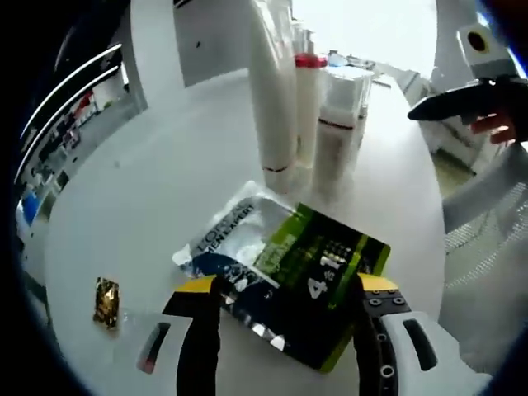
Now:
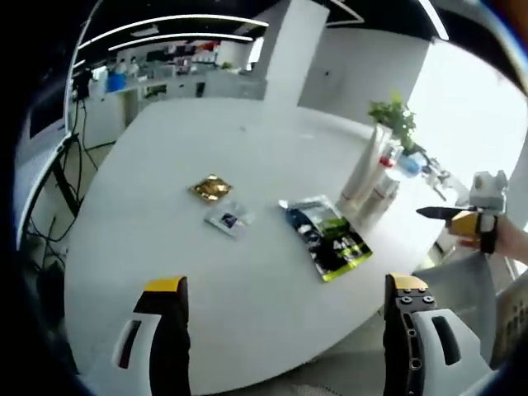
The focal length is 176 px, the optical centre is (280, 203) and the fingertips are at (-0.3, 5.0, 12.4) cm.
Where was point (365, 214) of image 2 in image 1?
[332, 174]
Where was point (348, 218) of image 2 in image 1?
[303, 199]
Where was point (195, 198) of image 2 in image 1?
[103, 331]
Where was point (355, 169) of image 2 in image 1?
[257, 109]
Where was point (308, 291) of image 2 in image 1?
out of view
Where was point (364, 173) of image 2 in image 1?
[279, 101]
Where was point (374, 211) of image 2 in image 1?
[345, 163]
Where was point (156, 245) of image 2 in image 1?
out of view
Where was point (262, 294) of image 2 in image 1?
out of view
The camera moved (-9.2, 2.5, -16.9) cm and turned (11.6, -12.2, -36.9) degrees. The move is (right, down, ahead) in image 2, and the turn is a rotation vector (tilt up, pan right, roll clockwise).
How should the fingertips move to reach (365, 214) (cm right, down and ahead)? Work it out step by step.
In image 1: (332, 174)
Lens distortion: small
Without the rotation = (332, 174) rotated by (-11.6, 12.2, 36.9) degrees = (371, 260)
Parallax in y = 260 − 214 = 46 px
Pixels from centre = 260 − 203 = 57 px
Depth = (focal length × move down − pixels from centre × move ahead) ÷ parallax = (176 × 2.5 − 57 × (-16.9)) ÷ 46 = (440 − (-963.3)) ÷ 46 = 1403.3 ÷ 46 = 30.5 cm
Right of the camera ≈ 16.3 cm
Down from the camera ≈ 2.1 cm
From the fingertips = (right, down, depth) − fingertips = (16.3, 2.1, 30.5) − (-0.3, 5.0, 12.4) = (16.6, -2.9, 18.1) cm
Between the fingers? no
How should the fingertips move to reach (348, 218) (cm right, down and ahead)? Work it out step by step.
In image 1: (303, 199)
Lens distortion: small
Without the rotation = (303, 199) rotated by (-11.6, 12.2, 36.9) degrees = (327, 262)
Parallax in y = 262 − 218 = 44 px
Pixels from centre = 262 − 203 = 59 px
Depth = (focal length × move down − pixels from centre × move ahead) ÷ parallax = (176 × 2.5 − 59 × (-16.9)) ÷ 44 = (440 − (-997.1)) ÷ 44 = 1437.1 ÷ 44 = 32.7 cm
Right of the camera ≈ 13.5 cm
Down from the camera ≈ 3.0 cm
From the fingertips = (right, down, depth) − fingertips = (13.5, 3.0, 32.7) − (-0.3, 5.0, 12.4) = (13.8, -2.0, 20.3) cm
Between the fingers? no
